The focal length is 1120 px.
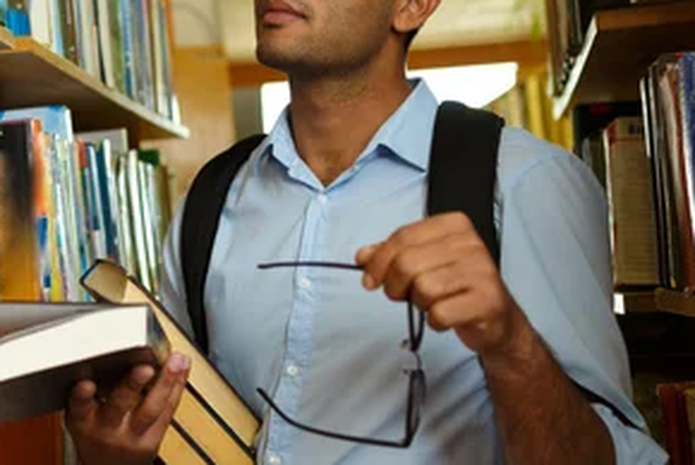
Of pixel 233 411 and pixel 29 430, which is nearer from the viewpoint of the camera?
pixel 233 411

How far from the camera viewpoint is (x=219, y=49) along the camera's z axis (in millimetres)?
3659

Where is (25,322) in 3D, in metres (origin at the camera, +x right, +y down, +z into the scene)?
(-0.33, 0.09, 1.12)

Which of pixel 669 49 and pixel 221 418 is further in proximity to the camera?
pixel 669 49

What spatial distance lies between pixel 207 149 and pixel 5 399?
251cm

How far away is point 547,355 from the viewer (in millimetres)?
1161

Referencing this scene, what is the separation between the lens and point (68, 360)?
97cm

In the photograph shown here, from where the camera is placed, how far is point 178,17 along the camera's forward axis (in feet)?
11.6

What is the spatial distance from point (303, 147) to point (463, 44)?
263 inches

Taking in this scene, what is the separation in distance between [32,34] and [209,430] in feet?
2.33

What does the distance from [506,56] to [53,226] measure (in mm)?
6747

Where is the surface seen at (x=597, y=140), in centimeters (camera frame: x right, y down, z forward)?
(47, -18, 217)

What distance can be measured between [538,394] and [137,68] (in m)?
1.59

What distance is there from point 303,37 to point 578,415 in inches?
24.0

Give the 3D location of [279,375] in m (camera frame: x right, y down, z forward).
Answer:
(-0.08, 0.17, 1.38)

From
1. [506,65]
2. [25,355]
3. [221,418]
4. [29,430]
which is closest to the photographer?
[25,355]

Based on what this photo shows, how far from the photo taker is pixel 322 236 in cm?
142

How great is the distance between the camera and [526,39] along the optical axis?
7.99 meters

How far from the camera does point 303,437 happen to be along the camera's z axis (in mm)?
1351

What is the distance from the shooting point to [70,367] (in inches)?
44.6

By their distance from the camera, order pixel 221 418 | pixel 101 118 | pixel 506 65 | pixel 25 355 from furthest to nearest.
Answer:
pixel 506 65 → pixel 101 118 → pixel 221 418 → pixel 25 355

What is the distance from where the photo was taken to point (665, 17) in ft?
5.18

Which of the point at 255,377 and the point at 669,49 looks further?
the point at 669,49
